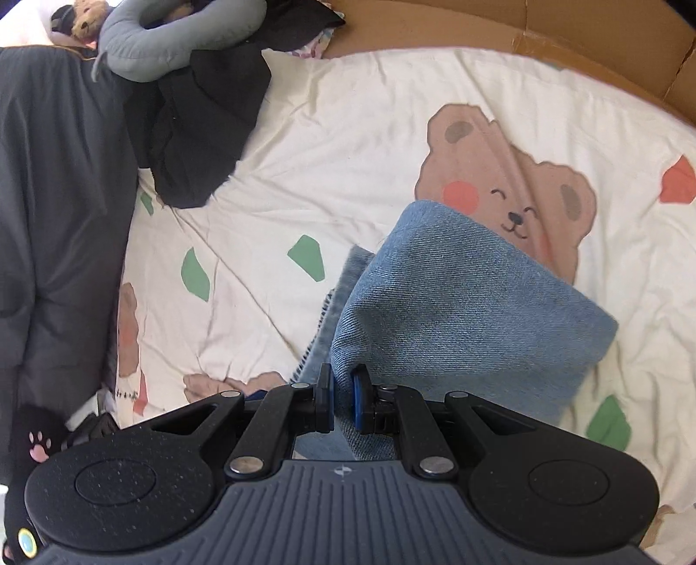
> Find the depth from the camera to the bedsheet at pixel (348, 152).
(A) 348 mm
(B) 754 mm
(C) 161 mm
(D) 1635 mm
A
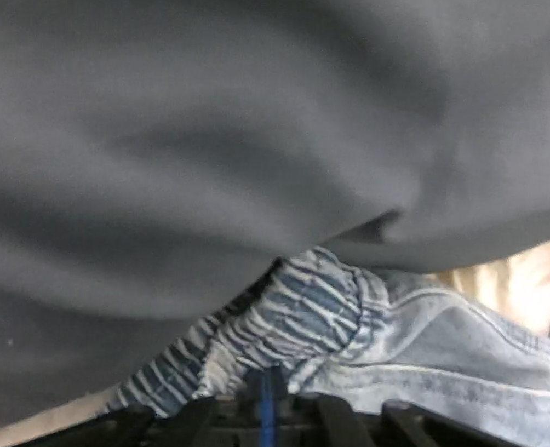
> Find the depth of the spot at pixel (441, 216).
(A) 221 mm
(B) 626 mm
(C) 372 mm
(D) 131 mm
D
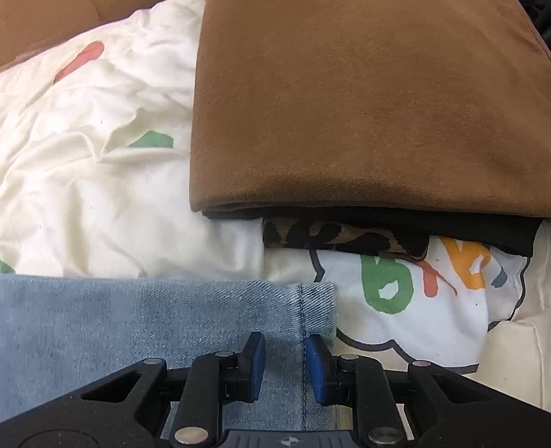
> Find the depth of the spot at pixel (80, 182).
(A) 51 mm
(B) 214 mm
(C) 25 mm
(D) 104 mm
B
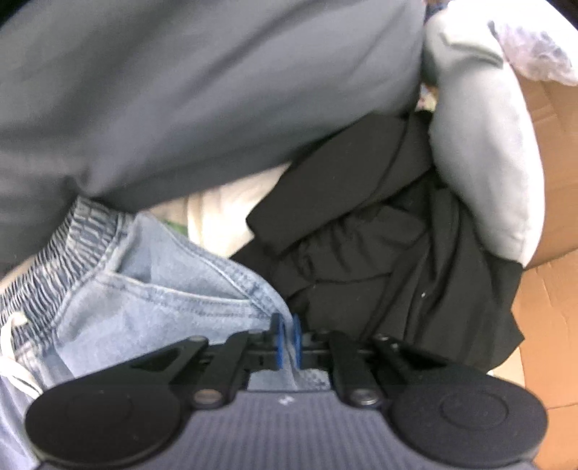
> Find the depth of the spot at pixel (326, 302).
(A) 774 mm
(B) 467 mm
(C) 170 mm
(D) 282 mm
C
